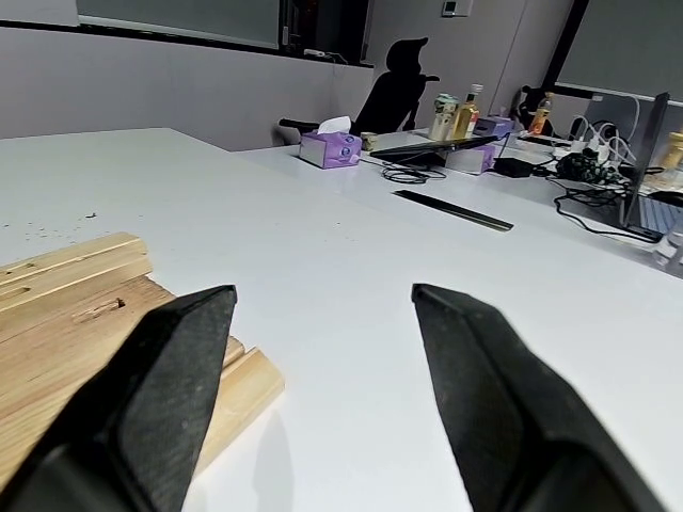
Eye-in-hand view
> In the actual world, the point at (x=404, y=235) is how far from the bottles near (x=460, y=111)? Give it in centimetres. A rough figure will do.
82
> For this image, determine the depth of the bottles near (x=460, y=111). Give it in centimetres. A rough figure will do.
107
> what depth is the point at (x=243, y=225) at
Give it in centimetres. A rough figure will do.
44
